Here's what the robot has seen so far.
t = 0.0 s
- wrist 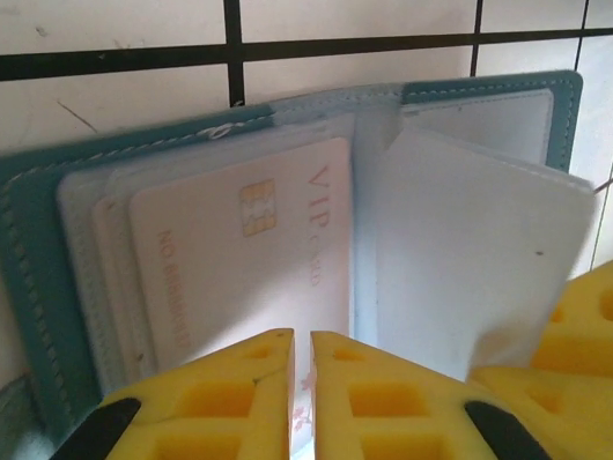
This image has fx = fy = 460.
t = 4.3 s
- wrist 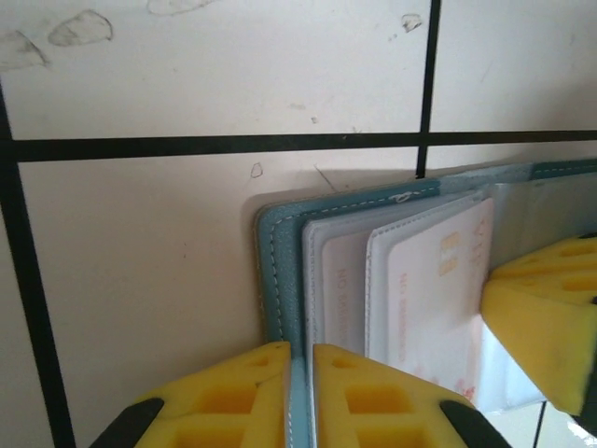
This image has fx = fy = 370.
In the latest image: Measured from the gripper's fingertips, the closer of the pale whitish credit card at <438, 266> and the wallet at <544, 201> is the pale whitish credit card.
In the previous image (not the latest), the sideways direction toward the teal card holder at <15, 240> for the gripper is left.
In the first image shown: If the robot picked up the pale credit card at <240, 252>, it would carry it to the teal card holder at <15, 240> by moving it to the left in the frame.
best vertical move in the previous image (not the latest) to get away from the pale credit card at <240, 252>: down
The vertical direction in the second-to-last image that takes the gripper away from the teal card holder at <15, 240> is down.
